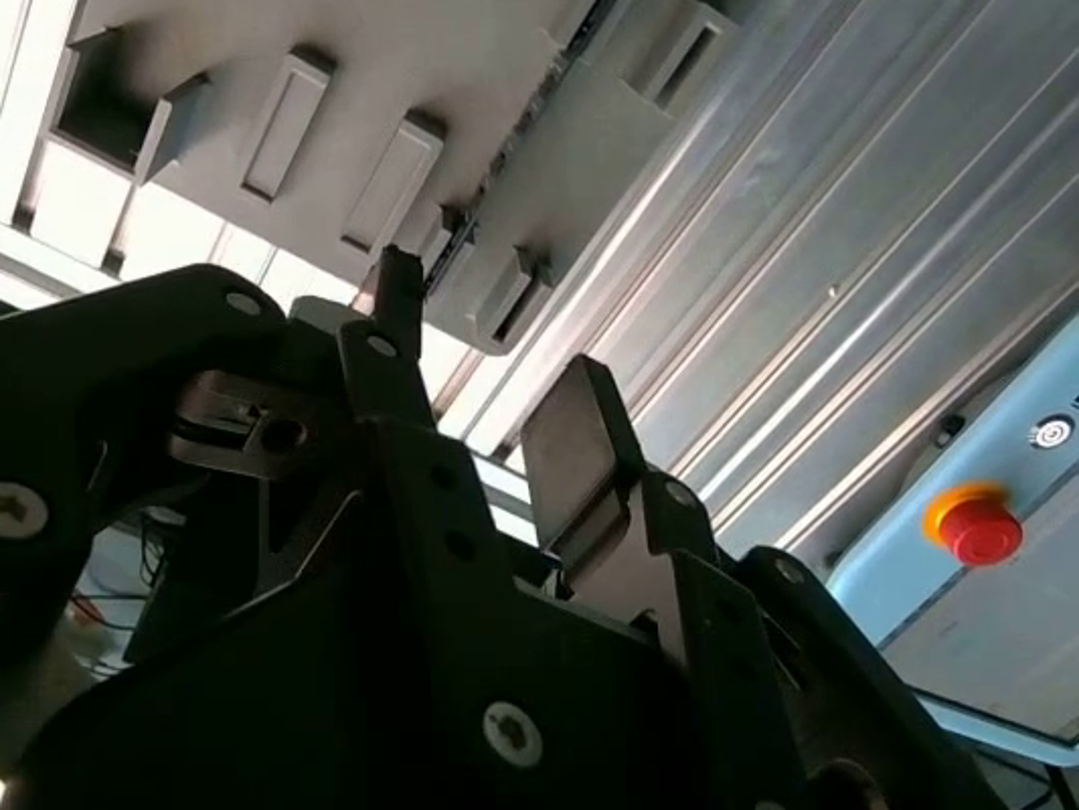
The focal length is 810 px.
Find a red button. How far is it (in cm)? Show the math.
Pixel: (982, 533)
Endpoints: (955, 506), (1007, 557)
Apparent size = sqrt((1007 - 955)^2 + (557 - 506)^2) = 73 px
True size ≈ 2.9 cm
Distance from the camera = focal length * true size / apparent size = 810 * 2.9 / 73 = 32.2 cm
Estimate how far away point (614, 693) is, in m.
0.08
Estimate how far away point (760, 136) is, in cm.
31.0
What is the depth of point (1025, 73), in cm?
29.5
